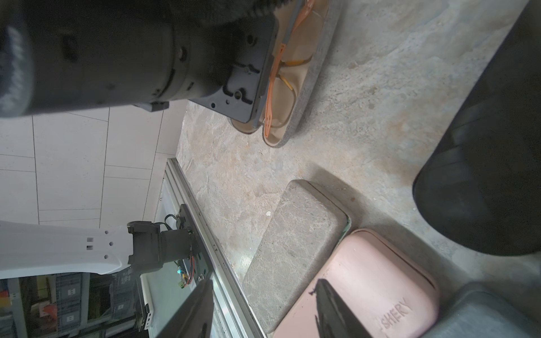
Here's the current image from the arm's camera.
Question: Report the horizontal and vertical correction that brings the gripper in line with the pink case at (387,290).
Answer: 85 mm to the right, 34 mm down

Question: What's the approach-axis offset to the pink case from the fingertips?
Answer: 22 mm

